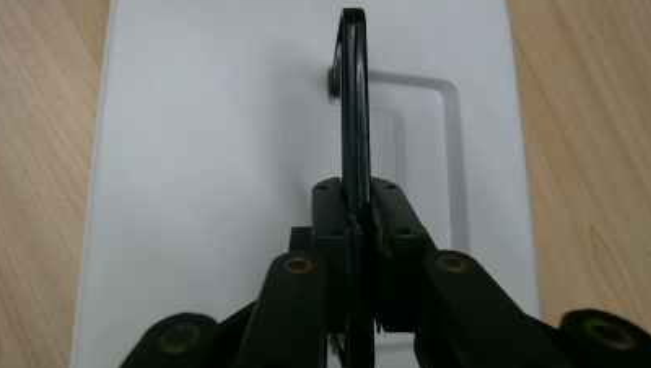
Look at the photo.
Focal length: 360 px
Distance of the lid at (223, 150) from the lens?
Roughly 17.4 centimeters from the viewpoint.

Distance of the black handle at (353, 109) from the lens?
Roughly 9.2 centimeters from the viewpoint.

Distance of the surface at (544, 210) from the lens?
Roughly 20.5 centimeters from the viewpoint.

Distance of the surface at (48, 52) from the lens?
Roughly 16.0 centimeters from the viewpoint.

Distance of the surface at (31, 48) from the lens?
Roughly 15.9 centimeters from the viewpoint.

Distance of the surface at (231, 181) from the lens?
Roughly 17.4 centimeters from the viewpoint.

